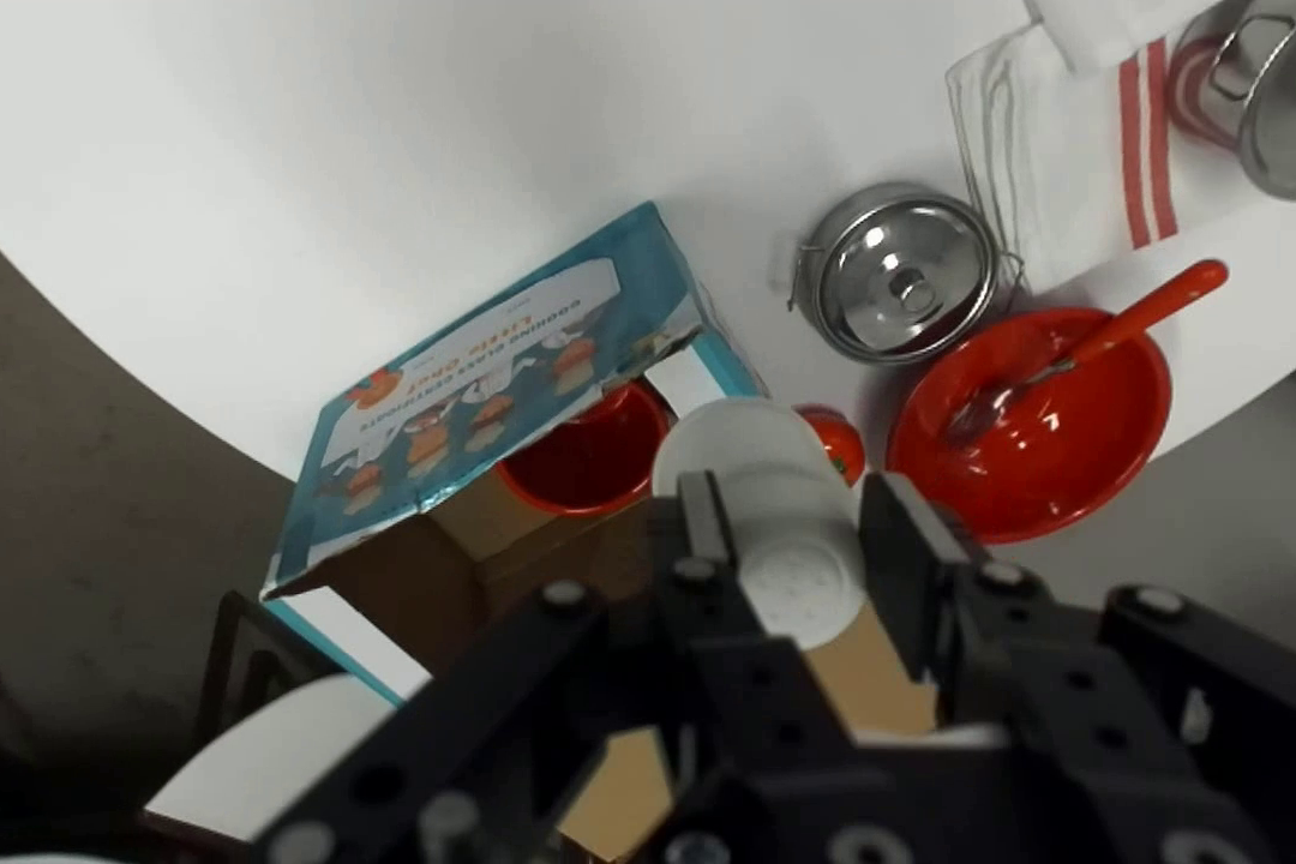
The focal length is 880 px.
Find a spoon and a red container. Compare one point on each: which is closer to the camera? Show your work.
Spoon: pixel (1159, 305), depth ≈ 44.7 cm
Red container: pixel (598, 456), depth ≈ 53.2 cm
Compare the depths: 44.7 < 53.2
Closer to the camera: spoon
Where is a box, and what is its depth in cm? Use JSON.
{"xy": [472, 384], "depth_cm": 43.5}
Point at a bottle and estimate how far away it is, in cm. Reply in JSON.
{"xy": [778, 480], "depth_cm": 17.3}
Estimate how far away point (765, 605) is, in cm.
16.5
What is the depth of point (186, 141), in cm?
43.4
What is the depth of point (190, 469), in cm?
139.2
